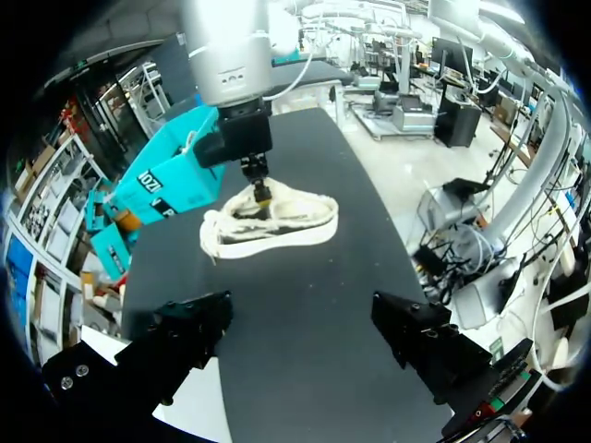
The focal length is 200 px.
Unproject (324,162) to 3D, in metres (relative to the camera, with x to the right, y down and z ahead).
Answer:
(0.059, -0.161, 0.471)

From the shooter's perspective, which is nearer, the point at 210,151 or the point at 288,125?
the point at 210,151

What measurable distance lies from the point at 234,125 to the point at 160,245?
39.3cm

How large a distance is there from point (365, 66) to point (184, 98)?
110.29 inches

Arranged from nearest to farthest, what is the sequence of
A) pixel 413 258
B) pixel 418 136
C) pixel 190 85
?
pixel 413 258 < pixel 190 85 < pixel 418 136

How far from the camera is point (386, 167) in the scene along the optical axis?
145.4 cm

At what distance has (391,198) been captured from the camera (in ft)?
4.14

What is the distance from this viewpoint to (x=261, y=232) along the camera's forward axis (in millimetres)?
300

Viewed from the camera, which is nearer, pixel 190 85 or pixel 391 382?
pixel 391 382

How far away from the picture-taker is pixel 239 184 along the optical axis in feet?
1.57

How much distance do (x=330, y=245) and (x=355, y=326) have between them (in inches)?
5.73

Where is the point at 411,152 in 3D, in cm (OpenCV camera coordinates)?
(103.7, -70.1, 153.5)

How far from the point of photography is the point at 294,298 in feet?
0.98

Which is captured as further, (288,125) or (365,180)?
(288,125)

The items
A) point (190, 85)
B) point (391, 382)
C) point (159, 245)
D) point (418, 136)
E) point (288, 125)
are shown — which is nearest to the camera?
point (391, 382)

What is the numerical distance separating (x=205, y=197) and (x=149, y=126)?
12.709 ft

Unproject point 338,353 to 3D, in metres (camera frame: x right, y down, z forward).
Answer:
(0.054, 0.184, 0.240)

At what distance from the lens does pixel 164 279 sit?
1.163 ft

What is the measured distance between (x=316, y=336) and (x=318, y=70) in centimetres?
170.7

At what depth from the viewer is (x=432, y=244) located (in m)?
0.92

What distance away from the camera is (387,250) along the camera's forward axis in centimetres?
31.7

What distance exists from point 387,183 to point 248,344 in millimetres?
1413

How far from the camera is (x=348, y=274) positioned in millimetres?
306
